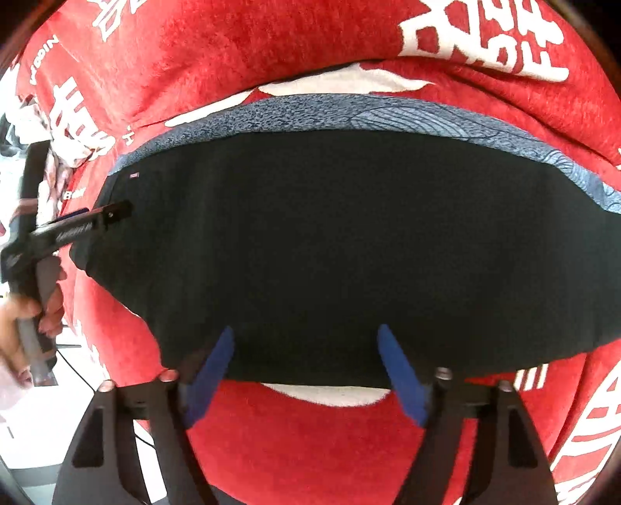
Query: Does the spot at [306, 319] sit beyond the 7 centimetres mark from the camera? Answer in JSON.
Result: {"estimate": true}
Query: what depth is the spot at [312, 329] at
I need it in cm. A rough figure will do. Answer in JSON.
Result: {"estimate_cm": 13}
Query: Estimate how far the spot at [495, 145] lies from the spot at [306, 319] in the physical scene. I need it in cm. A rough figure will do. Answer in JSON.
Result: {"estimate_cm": 18}
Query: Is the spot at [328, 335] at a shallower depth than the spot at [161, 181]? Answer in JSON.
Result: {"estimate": true}
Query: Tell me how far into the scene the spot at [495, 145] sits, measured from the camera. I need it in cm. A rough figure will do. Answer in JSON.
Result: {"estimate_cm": 12}
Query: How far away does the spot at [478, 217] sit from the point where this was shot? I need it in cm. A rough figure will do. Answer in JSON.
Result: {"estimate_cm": 12}
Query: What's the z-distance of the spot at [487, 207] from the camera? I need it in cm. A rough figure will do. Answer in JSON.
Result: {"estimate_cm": 12}
